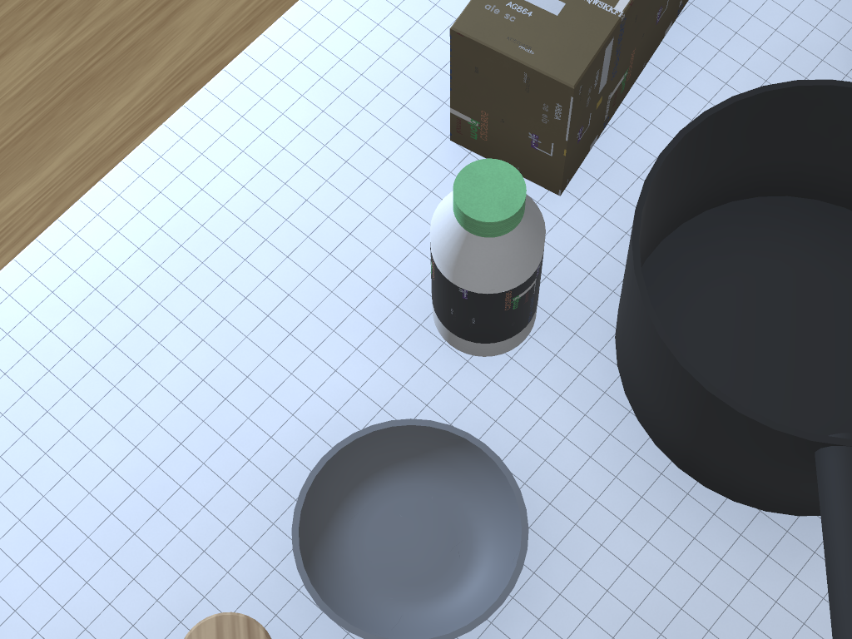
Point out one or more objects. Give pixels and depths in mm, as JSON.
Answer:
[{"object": "bowl", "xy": [409, 532], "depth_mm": 650}]

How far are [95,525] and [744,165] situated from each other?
341 millimetres

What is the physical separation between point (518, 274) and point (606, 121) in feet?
0.49

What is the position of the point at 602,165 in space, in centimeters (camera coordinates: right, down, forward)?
(8.8, -7.6, 73.4)

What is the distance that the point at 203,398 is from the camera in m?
0.68

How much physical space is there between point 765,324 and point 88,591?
33.1 cm

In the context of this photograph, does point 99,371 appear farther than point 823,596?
Yes

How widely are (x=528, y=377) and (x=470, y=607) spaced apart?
11.6 cm

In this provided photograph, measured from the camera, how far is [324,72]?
761 millimetres

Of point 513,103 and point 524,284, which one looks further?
point 513,103

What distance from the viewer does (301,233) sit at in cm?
72.0

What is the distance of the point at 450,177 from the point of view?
0.73 m

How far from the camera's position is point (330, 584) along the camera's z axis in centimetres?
63.4

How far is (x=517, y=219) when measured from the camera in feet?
1.98

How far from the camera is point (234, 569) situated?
0.65 m

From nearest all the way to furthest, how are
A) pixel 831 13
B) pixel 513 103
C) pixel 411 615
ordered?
pixel 411 615
pixel 513 103
pixel 831 13

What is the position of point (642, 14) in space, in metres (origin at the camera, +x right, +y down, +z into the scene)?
(0.102, -0.143, 0.693)

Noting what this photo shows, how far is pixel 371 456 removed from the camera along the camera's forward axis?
0.66 meters
